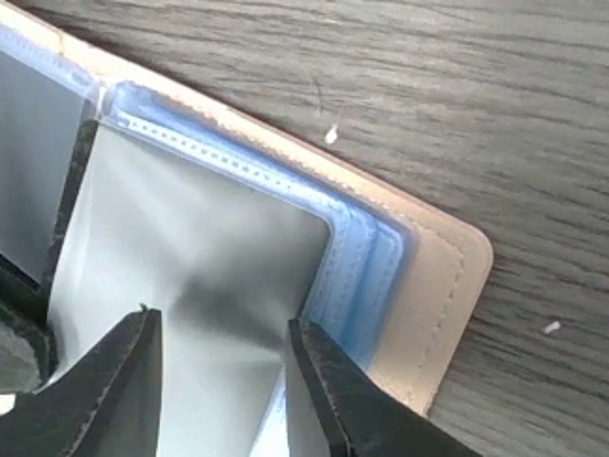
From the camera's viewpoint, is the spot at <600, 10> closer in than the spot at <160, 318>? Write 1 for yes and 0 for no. 1
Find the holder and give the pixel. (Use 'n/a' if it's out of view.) <437, 288>
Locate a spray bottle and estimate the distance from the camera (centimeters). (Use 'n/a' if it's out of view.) n/a
